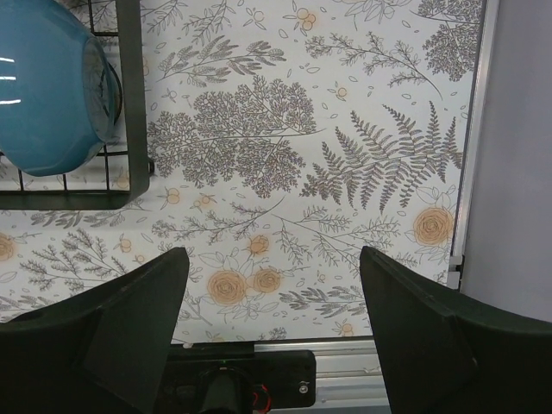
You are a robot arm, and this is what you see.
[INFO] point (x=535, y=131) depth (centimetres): 28.0
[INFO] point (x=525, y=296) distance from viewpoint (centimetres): 30.2
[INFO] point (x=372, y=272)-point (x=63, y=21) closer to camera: point (x=372, y=272)
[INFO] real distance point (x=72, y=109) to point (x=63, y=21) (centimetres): 5.2
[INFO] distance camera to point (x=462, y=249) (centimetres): 35.5
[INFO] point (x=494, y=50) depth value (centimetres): 30.0
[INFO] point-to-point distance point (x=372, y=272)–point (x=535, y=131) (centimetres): 25.1
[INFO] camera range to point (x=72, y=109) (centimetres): 20.1
